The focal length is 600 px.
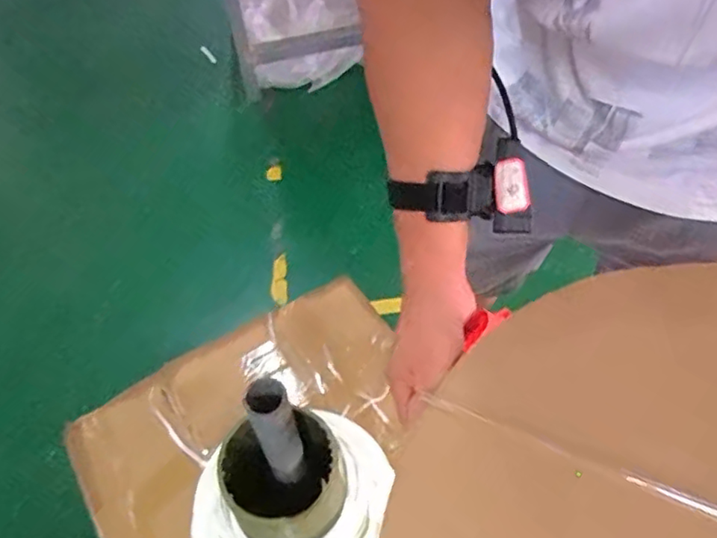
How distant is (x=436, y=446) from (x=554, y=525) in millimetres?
89

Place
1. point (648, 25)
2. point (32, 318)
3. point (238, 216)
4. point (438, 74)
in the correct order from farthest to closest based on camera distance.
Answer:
point (238, 216) → point (32, 318) → point (438, 74) → point (648, 25)

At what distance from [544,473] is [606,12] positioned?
0.272 metres

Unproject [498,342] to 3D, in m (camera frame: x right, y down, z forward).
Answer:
(0.096, 0.050, 0.409)

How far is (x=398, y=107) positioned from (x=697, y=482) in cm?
29.8

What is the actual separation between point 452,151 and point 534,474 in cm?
22.7

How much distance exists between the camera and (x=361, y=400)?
0.855m

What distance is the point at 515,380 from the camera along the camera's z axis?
0.398 m

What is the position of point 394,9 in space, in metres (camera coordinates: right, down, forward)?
(0.025, -0.177, 0.406)

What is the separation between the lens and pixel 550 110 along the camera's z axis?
471mm

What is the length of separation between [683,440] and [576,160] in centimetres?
23.4

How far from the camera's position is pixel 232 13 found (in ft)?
5.618

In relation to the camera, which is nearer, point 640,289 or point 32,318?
point 640,289

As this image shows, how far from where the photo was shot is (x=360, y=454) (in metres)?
0.656

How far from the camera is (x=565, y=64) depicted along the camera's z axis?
1.463 ft

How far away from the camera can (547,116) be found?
0.474m

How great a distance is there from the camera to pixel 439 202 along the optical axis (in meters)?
0.423

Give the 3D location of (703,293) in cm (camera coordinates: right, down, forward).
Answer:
(20.6, 1.5, 35.7)

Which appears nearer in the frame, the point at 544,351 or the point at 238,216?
the point at 544,351

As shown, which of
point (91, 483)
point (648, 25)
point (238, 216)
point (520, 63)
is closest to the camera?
point (648, 25)

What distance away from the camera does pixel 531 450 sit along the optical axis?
0.381m

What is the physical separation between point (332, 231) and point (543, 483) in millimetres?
1113

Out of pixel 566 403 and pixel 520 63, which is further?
pixel 520 63
